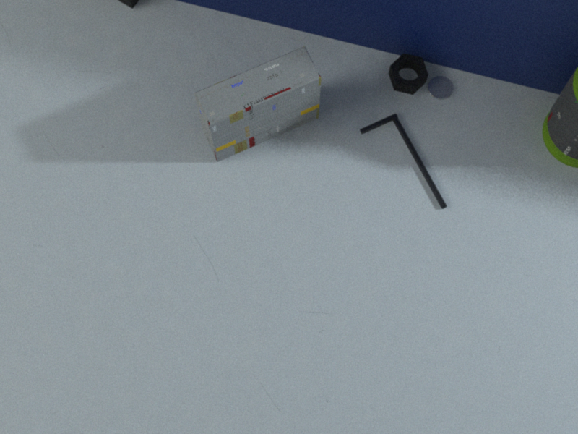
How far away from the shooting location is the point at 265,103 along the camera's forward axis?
0.64 m

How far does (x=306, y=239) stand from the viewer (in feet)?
2.24

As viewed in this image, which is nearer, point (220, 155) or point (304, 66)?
point (304, 66)

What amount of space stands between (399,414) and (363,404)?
26mm

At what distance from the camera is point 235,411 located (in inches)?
25.43

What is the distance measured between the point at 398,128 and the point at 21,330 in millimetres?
310

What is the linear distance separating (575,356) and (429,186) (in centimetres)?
15.8

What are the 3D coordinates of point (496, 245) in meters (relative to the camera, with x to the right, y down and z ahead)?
(0.150, 0.021, 0.681)

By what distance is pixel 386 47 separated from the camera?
72.0 centimetres

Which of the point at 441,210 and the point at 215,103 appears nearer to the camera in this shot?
the point at 215,103

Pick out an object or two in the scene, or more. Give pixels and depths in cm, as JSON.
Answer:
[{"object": "coin", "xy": [440, 87], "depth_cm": 71.6}, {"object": "hex key", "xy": [412, 151], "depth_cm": 69.9}]

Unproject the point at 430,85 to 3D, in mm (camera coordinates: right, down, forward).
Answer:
(107, -100, 717)

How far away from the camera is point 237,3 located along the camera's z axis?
0.72 metres

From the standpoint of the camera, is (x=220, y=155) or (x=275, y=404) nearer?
(x=275, y=404)

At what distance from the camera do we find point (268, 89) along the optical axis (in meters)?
0.64

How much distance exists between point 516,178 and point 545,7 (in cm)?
13.6

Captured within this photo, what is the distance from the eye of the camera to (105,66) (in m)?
0.72

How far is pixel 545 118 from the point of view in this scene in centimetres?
70.3
